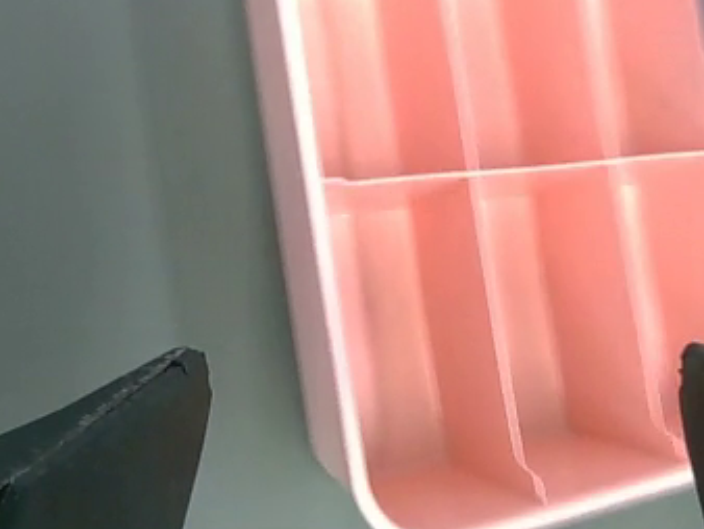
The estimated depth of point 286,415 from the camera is 32.3 centimeters.
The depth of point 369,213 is 34.1 centimeters.
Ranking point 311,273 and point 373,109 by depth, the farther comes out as point 373,109.
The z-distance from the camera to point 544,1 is 34.4 centimeters.
